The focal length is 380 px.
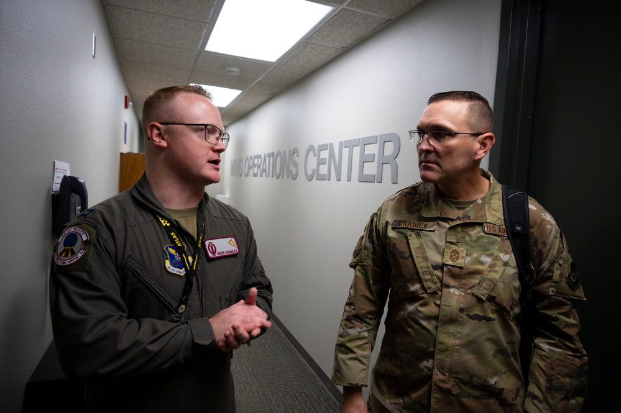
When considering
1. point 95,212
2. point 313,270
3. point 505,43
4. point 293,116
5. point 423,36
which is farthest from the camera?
point 293,116

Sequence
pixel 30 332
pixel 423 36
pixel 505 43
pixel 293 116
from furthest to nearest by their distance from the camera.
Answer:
pixel 293 116, pixel 423 36, pixel 505 43, pixel 30 332

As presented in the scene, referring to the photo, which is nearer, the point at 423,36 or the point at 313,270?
the point at 423,36

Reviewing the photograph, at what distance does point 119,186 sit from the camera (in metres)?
3.76

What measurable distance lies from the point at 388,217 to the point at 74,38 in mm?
1467

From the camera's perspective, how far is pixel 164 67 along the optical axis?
3551 millimetres

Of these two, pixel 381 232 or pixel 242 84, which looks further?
pixel 242 84

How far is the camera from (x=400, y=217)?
52.9 inches

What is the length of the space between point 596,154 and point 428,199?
643 millimetres

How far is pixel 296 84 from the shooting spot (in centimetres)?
382

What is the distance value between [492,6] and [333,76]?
4.97 ft

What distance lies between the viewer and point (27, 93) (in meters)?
1.06

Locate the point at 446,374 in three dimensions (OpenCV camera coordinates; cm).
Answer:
(42, 52, 118)

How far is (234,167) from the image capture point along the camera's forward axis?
6496 mm

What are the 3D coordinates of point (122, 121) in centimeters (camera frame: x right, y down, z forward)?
(-194, -88, 396)

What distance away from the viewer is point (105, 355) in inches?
35.1

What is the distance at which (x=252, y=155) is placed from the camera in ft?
17.5

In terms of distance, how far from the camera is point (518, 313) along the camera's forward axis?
1.21 metres

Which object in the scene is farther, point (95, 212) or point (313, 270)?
point (313, 270)

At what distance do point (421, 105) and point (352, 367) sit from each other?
1.39 meters

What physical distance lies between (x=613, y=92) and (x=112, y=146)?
128 inches

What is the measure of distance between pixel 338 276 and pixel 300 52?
1.69 meters

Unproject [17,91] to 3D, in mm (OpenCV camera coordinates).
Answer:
(-759, -297, 994)
